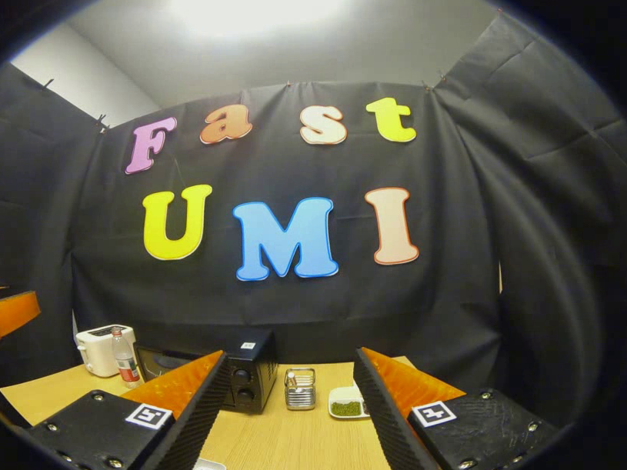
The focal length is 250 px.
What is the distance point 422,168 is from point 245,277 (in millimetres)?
820

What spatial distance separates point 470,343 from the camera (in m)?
0.69

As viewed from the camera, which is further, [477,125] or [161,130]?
[161,130]

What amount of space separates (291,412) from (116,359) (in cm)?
49.9

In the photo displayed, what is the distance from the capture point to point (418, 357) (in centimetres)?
72.0

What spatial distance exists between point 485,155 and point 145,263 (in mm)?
1433

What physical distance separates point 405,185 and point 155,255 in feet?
3.30

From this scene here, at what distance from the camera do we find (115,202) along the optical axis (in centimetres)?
85.5

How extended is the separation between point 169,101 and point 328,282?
8.712 feet

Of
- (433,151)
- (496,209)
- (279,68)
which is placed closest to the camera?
(496,209)

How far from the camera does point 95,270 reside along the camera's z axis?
2.562 feet

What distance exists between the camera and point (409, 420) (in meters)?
0.06

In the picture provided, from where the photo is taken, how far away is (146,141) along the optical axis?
3.072 feet

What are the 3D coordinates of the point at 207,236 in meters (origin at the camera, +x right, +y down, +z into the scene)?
(-0.385, 0.002, 0.843)

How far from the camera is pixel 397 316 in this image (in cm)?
77.1

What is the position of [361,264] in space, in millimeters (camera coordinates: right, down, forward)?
(161, 109, 815)

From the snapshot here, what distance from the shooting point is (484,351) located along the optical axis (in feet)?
2.20

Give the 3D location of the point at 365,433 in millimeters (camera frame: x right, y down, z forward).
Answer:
(121, 446, 335)

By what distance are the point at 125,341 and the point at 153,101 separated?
2.70 meters

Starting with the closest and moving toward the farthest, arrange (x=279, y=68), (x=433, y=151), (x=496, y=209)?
(x=496, y=209) → (x=433, y=151) → (x=279, y=68)

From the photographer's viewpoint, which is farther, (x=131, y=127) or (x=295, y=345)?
(x=131, y=127)

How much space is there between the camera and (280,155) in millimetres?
906
